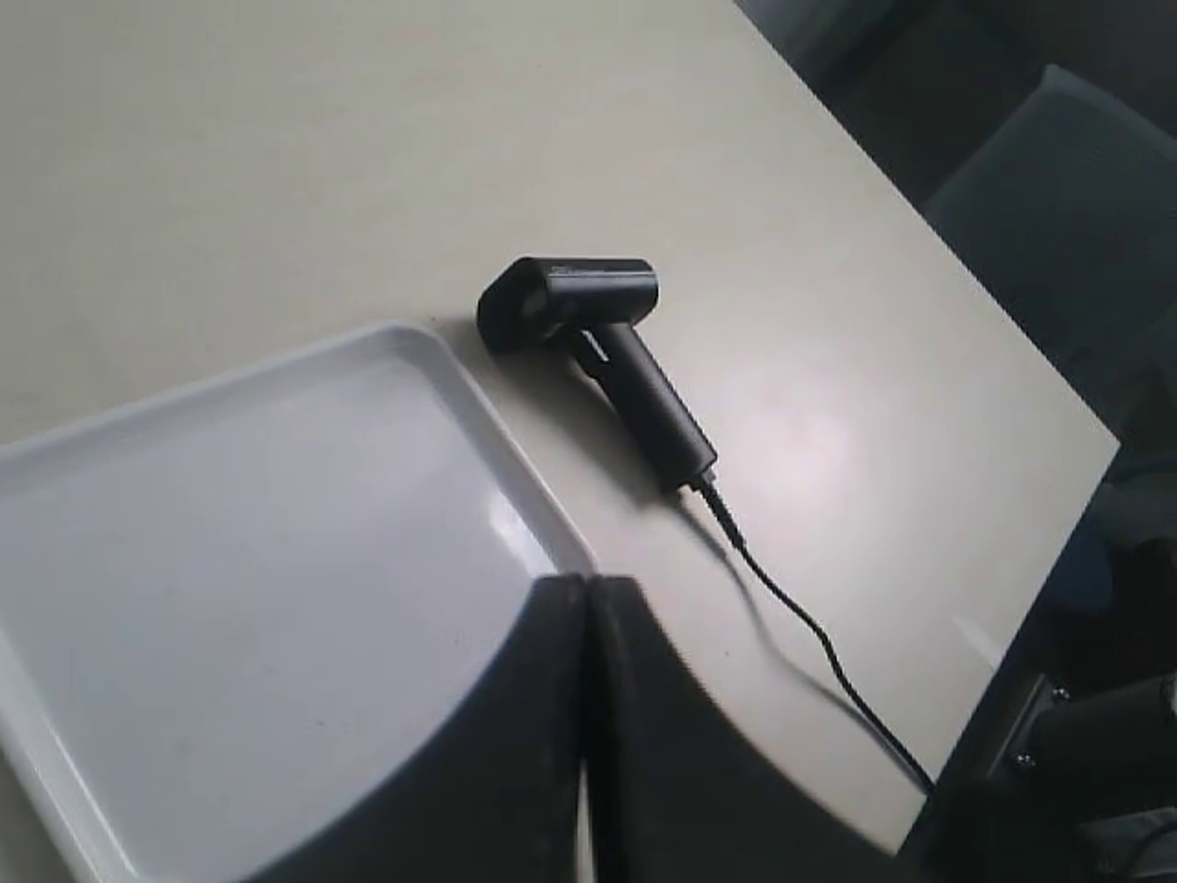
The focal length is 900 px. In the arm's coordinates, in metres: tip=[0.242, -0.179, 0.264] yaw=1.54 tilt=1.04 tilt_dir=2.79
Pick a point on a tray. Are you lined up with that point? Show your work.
Tray: at (223, 573)
Where the gripper would land if it went straight down: below the picture
Offset right in the picture ≈ -0.020 m
Offset up in the picture ≈ 0.118 m
Picture right, in the arm's axes = (cos(yaw), sin(yaw)) = (cos(1.54), sin(1.54)) = (0.031, 1.000)
Picture up, in the arm's axes = (-sin(yaw), cos(yaw)) = (-1.000, 0.031)
Move = offset right * picture right + offset up * picture up = -0.020 * (0.031, 1.000) + 0.118 * (-1.000, 0.031) = (-0.119, -0.016) m
Target = tip + move = (0.242, -0.179) + (-0.119, -0.016) = (0.123, -0.195) m
Length of the move = sqrt((-0.119)^2 + (-0.016)^2) = 0.120 m
Lined up (within 0.02 m)? 0.120 >= 0.02, so no
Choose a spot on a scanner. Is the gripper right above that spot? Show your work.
Scanner: at (598, 352)
Where the gripper would land if it went straight down: below the picture
Offset right in the picture ≈ 0.155 m
Offset up in the picture ≈ 0.292 m
Picture right, in the arm's axes = (cos(yaw), sin(yaw)) = (cos(1.54), sin(1.54)) = (0.031, 1.000)
Picture up, in the arm's axes = (-sin(yaw), cos(yaw)) = (-1.000, 0.031)
Move = offset right * picture right + offset up * picture up = 0.155 * (0.031, 1.000) + 0.292 * (-1.000, 0.031) = (-0.287, 0.164) m
Target = tip + move = (0.242, -0.179) + (-0.287, 0.164) = (-0.045, -0.015) m
Length of the move = sqrt((-0.287)^2 + 0.164^2) = 0.331 m
Lined up (within 0.02 m)? 0.331 >= 0.02, so no
